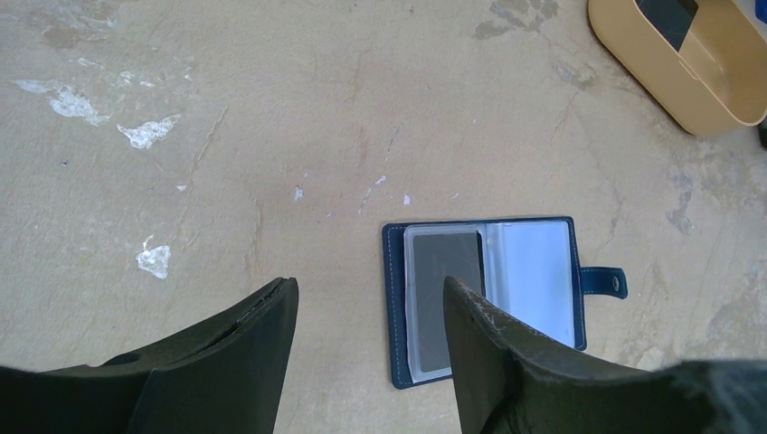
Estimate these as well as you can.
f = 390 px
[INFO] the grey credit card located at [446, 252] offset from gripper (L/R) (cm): right: 4.5
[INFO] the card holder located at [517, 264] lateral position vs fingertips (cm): right: 9.8
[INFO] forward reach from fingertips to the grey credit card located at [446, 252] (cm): 7.5
